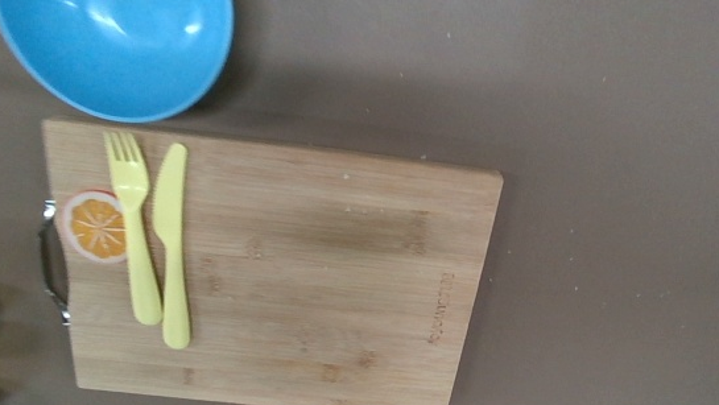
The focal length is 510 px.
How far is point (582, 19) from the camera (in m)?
0.345
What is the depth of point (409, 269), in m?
0.405
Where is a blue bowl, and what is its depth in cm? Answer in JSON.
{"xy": [111, 7], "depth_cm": 32.3}
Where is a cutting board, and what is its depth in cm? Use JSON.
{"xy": [334, 261], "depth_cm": 40.1}
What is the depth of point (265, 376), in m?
0.445
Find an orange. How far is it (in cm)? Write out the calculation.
Location: (94, 222)
Edge pixels: (62, 226), (123, 226)
Apparent span = 123 - 62 = 61 px
Physical span ~ 4.6 cm
Depth = focal length * physical span / apparent span = 510 * 4.6 / 61 = 38.5 cm
